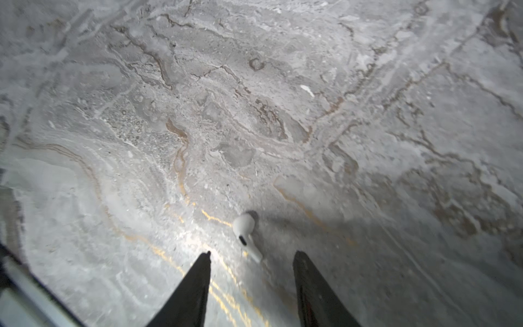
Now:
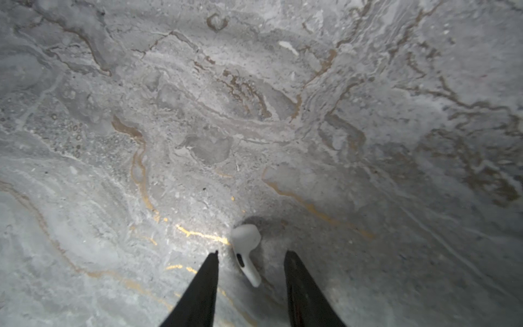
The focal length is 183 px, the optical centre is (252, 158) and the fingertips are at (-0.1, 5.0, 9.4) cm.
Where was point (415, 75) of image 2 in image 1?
[401, 125]
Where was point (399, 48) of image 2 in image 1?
[391, 103]
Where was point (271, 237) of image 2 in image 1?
[274, 231]
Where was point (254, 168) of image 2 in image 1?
[268, 175]
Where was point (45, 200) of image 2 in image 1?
[104, 173]
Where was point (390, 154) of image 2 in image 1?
[376, 182]
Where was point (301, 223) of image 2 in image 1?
[300, 224]
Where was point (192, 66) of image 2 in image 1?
[233, 92]
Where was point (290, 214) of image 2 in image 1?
[292, 216]
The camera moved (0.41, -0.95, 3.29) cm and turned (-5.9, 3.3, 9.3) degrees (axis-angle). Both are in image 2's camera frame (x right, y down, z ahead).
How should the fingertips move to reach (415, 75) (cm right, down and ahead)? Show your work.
Same point in image 1: (401, 125)
Lens distortion: small
Without the rotation = (401, 125) rotated by (5.9, -3.3, -9.3) degrees = (380, 84)
Shift in x = 380 - 415 = -35 px
Pixels from centre = 380 - 252 = 128 px
Depth = (focal length * move right - pixels from centre * move ahead) / shift = (183 * 0.41 - 128 * 3.29) / (-35) = (75.03 - 421.12) / (-35) = -346.09 / (-35) = 9.9 cm
Right of the camera ~ 8.9 cm
Down from the camera ~ -4.2 cm
Offset = (right, down, depth) - fingertips = (8.9, -4.2, 9.9) - (-0.1, 5.0, 9.4) = (9.0, -9.2, 0.5) cm
Between the fingers? no
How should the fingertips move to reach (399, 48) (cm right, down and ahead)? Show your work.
Same point in image 1: (391, 103)
Lens distortion: small
Without the rotation = (391, 103) rotated by (5.9, -3.3, -9.3) degrees = (368, 63)
Shift in x = 368 - 399 = -31 px
Pixels from centre = 368 - 252 = 116 px
Depth = (focal length * move right - pixels from centre * move ahead) / shift = (183 * 0.41 - 116 * 3.29) / (-31) = (75.03 - 381.64) / (-31) = -306.61 / (-31) = 9.9 cm
Right of the camera ~ 8.0 cm
Down from the camera ~ -5.6 cm
Offset = (right, down, depth) - fingertips = (8.0, -5.6, 9.9) - (-0.1, 5.0, 9.4) = (8.1, -10.6, 0.5) cm
Between the fingers? no
